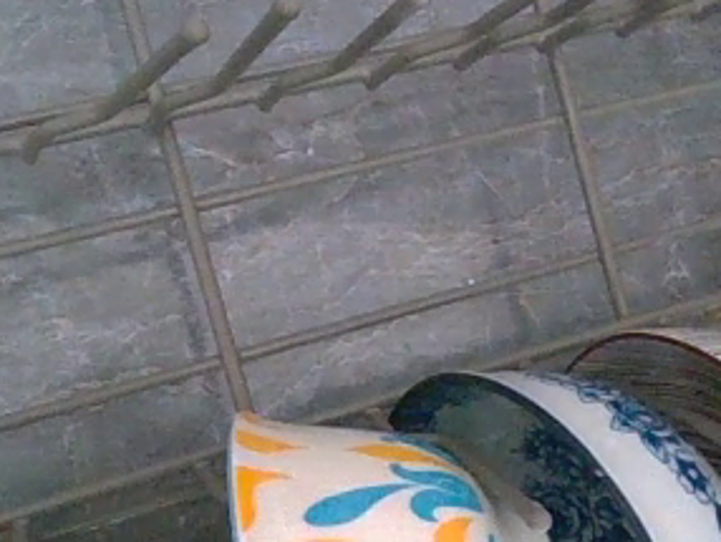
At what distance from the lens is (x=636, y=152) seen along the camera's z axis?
32.2cm

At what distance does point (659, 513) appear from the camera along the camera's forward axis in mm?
174

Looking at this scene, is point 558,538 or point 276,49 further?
point 276,49

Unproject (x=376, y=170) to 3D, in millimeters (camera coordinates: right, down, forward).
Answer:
(5, -30, 300)

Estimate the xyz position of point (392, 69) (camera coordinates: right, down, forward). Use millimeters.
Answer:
(10, -57, 291)

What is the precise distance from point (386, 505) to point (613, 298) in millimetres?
163

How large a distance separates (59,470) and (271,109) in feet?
0.387

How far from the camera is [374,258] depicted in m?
0.297

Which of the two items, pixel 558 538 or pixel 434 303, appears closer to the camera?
pixel 558 538

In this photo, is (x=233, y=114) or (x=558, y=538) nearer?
(x=558, y=538)

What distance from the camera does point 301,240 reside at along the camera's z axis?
29.2cm

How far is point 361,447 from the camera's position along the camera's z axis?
190 mm

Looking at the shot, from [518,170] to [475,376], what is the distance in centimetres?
12.0

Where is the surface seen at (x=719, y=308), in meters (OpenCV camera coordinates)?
(0.120, 0.013, 0.321)

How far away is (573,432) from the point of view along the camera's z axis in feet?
0.599

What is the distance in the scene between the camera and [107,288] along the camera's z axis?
278mm

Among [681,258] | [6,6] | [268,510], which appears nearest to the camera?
[268,510]

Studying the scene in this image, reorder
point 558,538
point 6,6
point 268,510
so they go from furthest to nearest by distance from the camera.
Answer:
1. point 6,6
2. point 558,538
3. point 268,510

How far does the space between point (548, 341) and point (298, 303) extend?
7.9 cm

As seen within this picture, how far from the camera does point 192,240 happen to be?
28.5cm

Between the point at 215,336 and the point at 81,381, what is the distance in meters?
0.038

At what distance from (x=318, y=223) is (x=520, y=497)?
0.132 m

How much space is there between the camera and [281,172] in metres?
0.293
